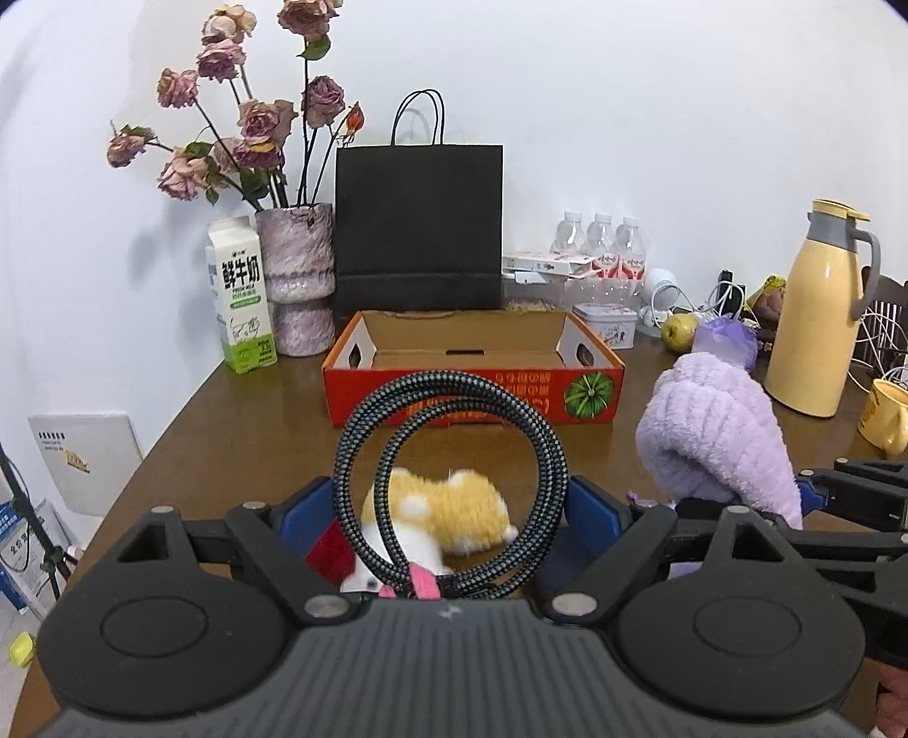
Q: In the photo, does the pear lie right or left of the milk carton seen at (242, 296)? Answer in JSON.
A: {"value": "right"}
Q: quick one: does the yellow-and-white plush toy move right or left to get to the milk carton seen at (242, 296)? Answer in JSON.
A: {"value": "left"}
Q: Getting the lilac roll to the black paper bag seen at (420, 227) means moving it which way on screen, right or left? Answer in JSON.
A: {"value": "left"}
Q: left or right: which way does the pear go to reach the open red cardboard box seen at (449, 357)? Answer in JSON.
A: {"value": "left"}
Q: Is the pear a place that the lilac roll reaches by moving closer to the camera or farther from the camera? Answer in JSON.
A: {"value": "farther"}
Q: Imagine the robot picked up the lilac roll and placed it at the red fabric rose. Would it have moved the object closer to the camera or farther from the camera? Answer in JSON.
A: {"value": "farther"}
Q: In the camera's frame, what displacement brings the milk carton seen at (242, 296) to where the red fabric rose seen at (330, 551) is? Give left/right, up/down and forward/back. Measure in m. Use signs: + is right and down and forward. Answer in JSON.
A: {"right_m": 0.229, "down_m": 0.234, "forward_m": -0.309}
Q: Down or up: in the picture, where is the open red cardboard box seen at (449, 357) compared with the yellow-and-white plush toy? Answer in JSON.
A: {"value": "up"}
